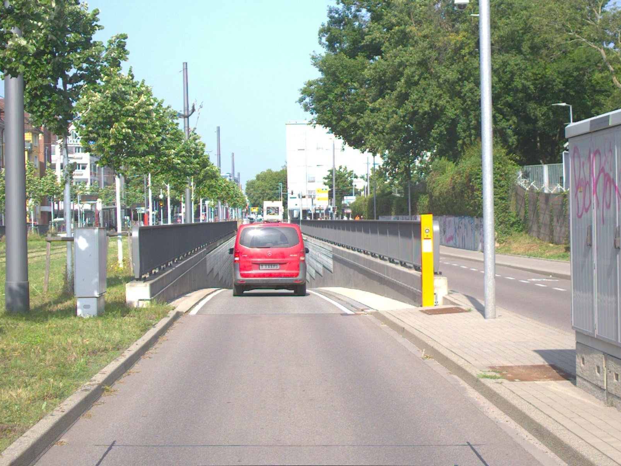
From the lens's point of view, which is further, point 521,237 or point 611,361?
point 521,237

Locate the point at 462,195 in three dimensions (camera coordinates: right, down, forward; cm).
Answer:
(749, -186, 6545)

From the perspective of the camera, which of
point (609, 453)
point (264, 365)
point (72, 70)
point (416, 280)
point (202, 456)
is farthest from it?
point (416, 280)

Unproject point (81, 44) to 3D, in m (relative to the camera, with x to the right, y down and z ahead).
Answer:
(-4.28, -3.50, 24.84)

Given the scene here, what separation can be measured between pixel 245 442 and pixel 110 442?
0.94 metres

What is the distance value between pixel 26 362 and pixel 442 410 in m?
4.75

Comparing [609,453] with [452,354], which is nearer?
[609,453]

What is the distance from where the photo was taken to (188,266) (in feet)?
111

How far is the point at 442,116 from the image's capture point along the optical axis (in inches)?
3136

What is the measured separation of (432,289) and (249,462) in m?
14.7

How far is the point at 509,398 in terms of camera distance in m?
11.0

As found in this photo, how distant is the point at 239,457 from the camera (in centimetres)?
876

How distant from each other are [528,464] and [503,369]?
4.58 m

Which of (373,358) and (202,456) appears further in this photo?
(373,358)

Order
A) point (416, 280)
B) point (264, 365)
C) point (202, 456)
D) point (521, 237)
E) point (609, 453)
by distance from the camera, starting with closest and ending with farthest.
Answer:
point (609, 453)
point (202, 456)
point (264, 365)
point (416, 280)
point (521, 237)

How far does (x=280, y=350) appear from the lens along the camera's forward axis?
16.6 meters

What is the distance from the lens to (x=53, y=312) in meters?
22.5

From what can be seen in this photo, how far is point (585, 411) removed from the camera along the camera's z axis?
33.2ft

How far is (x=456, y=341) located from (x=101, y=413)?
259 inches

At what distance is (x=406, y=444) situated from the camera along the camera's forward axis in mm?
9273

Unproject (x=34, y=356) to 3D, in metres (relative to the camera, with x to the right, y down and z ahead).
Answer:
(-2.97, 1.32, 14.29)

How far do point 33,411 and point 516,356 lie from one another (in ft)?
20.1

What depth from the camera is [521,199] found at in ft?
190
